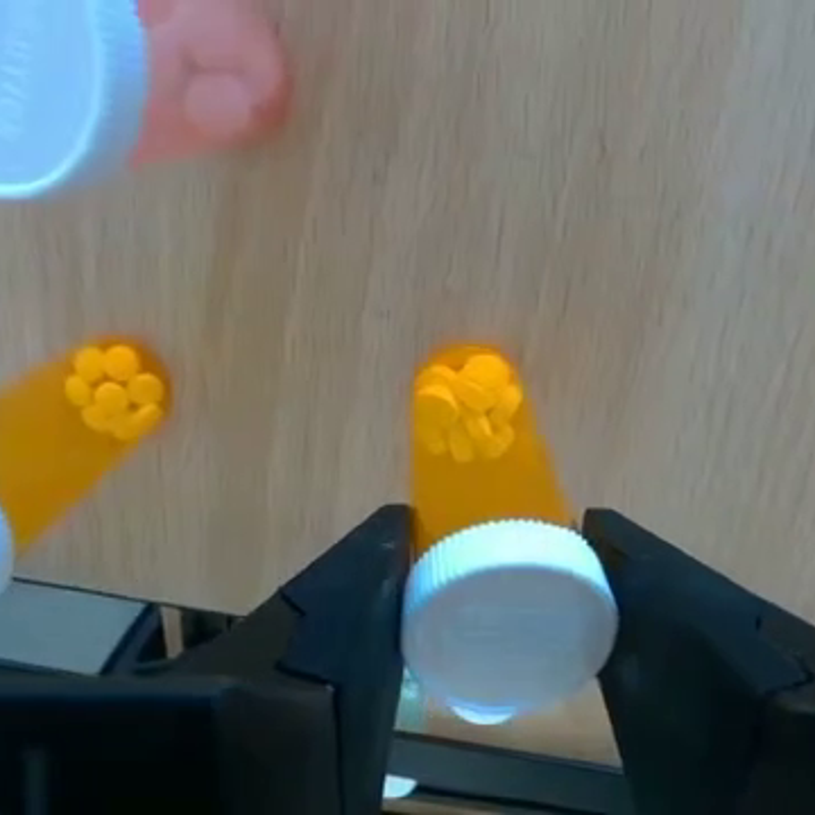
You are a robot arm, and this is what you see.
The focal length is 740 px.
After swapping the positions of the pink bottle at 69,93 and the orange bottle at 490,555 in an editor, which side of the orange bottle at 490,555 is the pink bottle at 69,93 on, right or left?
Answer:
right
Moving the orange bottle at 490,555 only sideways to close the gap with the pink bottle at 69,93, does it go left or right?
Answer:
left
